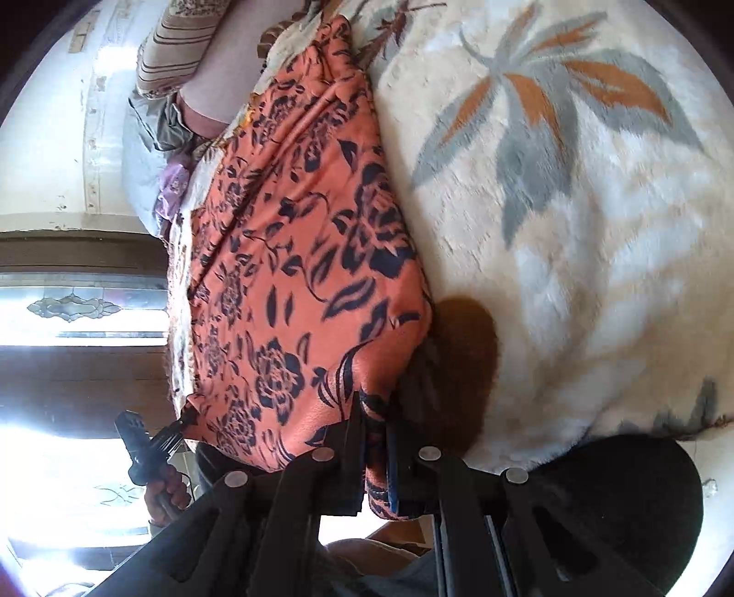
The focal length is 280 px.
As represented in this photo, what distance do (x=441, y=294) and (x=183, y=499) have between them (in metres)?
0.486

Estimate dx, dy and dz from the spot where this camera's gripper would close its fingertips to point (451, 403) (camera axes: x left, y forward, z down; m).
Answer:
(-0.033, -0.015, -0.002)

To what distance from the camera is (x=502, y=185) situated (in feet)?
0.304

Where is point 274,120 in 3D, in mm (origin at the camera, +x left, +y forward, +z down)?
(105, 234, -219)

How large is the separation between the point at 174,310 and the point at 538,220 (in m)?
0.940

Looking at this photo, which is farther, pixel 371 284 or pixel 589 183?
pixel 371 284

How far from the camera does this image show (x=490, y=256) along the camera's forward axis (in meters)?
0.100

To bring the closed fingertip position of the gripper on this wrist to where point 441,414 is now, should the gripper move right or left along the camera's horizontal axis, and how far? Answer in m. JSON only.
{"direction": "right", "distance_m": 0.030}

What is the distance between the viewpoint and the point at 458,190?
0.108 m

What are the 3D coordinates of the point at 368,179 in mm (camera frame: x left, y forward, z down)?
(2, 144, -80)

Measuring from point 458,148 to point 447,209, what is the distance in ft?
0.101

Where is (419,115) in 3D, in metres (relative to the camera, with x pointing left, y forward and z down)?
(-0.026, 0.121, -0.112)

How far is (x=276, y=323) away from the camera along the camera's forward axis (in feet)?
0.671

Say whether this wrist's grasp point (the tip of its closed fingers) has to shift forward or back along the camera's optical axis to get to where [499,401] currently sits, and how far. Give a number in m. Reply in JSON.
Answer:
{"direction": "back", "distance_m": 0.030}

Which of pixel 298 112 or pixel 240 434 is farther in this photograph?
pixel 240 434

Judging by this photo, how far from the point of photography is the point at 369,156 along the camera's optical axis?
5.63 inches

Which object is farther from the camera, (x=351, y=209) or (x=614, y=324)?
(x=351, y=209)

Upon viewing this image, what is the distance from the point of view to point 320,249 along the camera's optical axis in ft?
0.565

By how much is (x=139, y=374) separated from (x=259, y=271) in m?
1.187

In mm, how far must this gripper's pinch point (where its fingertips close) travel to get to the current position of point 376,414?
31

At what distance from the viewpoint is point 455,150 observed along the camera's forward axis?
10.7 centimetres

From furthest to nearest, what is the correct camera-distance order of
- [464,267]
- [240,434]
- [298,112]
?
[240,434] → [298,112] → [464,267]

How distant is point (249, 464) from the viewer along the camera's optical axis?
9.82 inches

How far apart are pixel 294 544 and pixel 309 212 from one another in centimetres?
19.1

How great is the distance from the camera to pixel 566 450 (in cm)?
8.0

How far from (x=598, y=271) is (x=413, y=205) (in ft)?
0.291

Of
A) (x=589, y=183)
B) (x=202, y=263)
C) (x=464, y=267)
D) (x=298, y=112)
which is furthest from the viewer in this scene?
(x=202, y=263)
